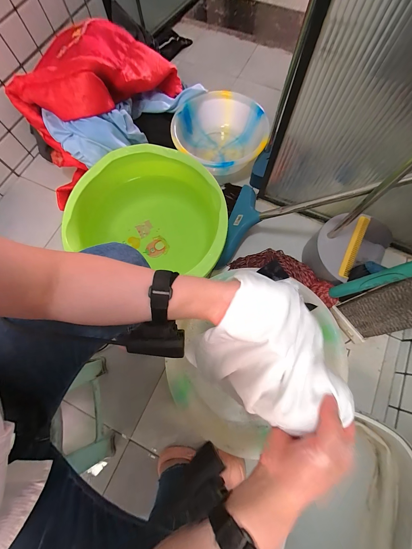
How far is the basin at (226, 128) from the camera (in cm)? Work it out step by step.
Edges: (170, 133), (269, 133)
Real span: about 39.1 cm
Apparent span = 269 - 170 = 99 px
Focal length: about 230 px
Depth = focal length * real span / apparent span = 230 * 39.1 / 99 = 90.8 cm
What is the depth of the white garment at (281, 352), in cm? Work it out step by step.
Edges: (201, 334), (352, 421)
Real span: about 24.6 cm
Apparent span = sqrt((352 - 201)^2 + (421 - 334)^2) = 174 px
Depth = focal length * real span / apparent span = 230 * 24.6 / 174 = 32.5 cm
